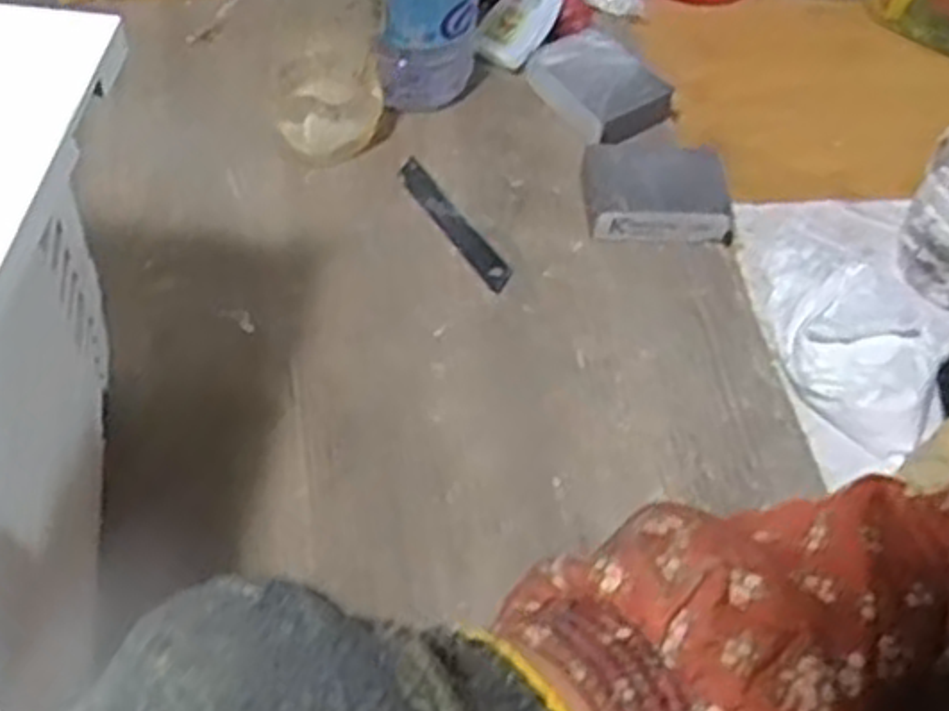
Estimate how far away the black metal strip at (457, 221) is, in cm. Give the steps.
Edges: (403, 163), (506, 286)
Real size: about 8.5 cm
Apparent size = sqrt((506 - 403)^2 + (286 - 163)^2) = 160 px
Focal length: about 1110 px
Depth = focal length * real size / apparent size = 1110 * 8.5 / 160 = 59.0 cm
